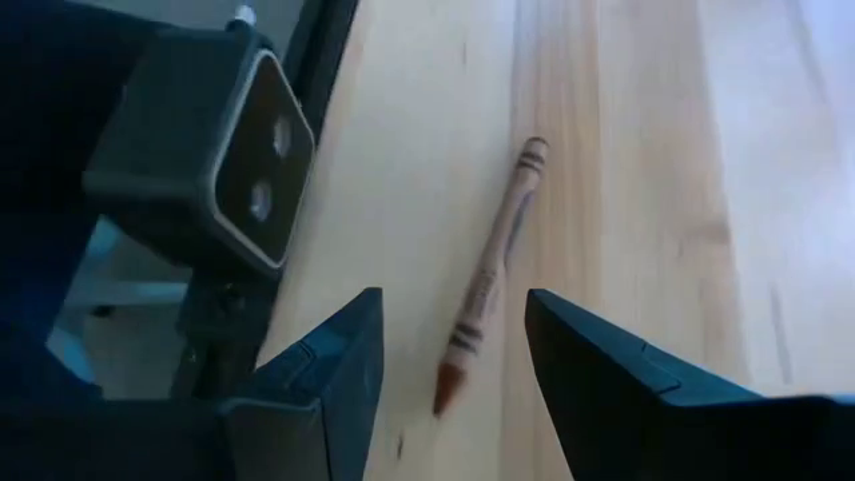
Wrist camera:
Robot, how far are your fingertips from the brown crayon at 488,279?
=> 1.9cm
